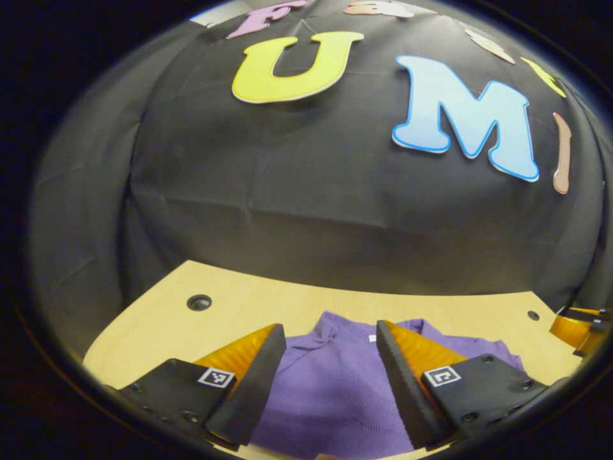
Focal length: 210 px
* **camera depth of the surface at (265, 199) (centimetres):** 49
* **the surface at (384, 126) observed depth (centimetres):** 37
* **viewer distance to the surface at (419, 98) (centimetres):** 31
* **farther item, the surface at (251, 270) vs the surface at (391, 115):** surface at (251, 270)
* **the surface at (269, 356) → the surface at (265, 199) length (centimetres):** 43
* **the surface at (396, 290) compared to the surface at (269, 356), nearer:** surface at (269, 356)
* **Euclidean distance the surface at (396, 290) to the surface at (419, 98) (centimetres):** 55
